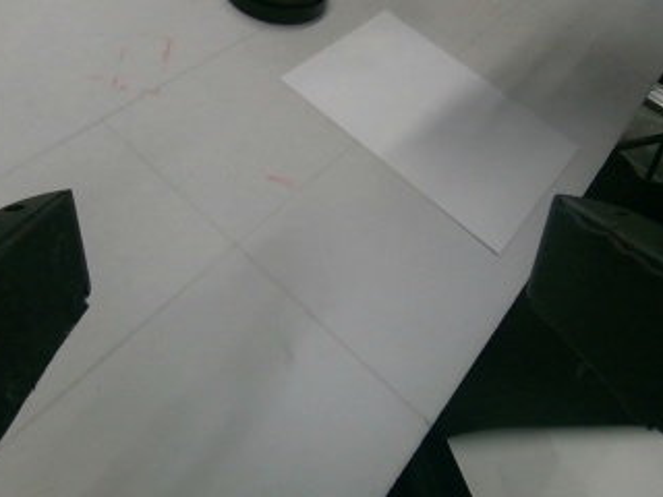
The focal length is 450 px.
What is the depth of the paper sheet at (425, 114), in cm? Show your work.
Real size ≈ 14.8 cm
Opposite edges: (331, 43), (538, 200)
Size in the image = √((538 - 331)² + (200 - 43)²) = 260 px
Distance from the camera = focal length · real size / size in the image = 450 · 14.8 / 260 = 25.6 cm
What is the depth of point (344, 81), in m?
0.26
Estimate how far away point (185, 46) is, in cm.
24.9
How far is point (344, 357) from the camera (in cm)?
18.2
